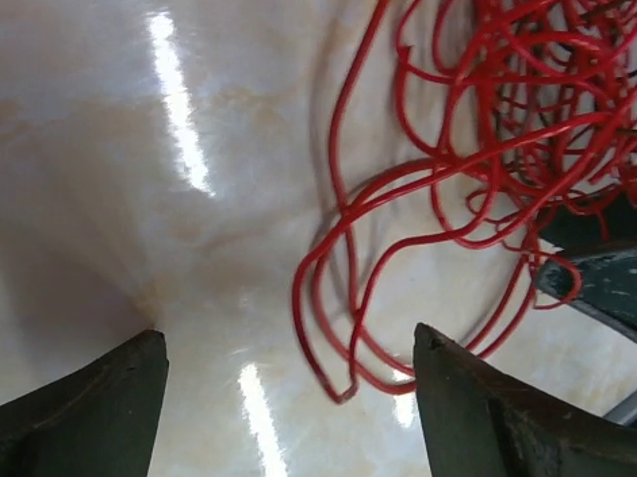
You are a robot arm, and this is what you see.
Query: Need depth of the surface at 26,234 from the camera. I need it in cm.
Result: 11.9cm.
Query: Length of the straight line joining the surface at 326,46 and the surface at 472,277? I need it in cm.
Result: 11.7cm.
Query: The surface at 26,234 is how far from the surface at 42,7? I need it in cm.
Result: 5.0cm.
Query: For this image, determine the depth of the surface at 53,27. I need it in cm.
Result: 11.1cm.
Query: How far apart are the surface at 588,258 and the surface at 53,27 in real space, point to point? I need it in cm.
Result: 16.2cm.
